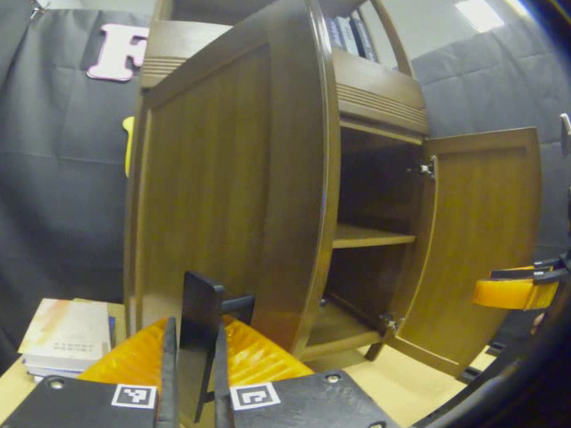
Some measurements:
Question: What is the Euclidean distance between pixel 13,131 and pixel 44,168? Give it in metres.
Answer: 0.197 metres

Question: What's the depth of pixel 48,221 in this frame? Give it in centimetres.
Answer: 58.3 centimetres

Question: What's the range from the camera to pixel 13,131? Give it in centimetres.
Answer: 47.3 centimetres

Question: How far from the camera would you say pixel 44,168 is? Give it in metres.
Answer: 0.564 metres

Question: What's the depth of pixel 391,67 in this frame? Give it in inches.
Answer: 22.8 inches

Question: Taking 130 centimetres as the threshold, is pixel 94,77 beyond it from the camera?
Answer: no

